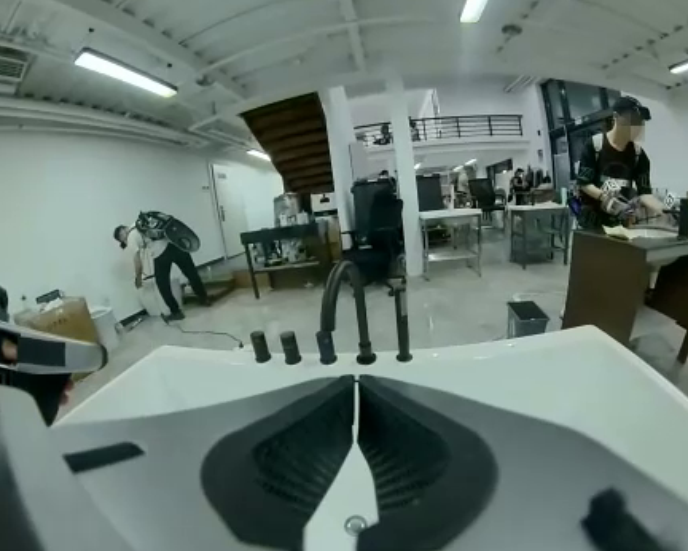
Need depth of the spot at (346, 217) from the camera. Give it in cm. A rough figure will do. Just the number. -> 349
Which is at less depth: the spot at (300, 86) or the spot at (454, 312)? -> spot at (454, 312)
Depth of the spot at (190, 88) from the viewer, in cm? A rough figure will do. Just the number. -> 240
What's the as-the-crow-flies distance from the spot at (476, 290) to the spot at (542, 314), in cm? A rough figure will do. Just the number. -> 124
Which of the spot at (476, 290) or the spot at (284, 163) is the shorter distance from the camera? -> spot at (476, 290)
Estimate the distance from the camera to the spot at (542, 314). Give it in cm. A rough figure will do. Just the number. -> 115
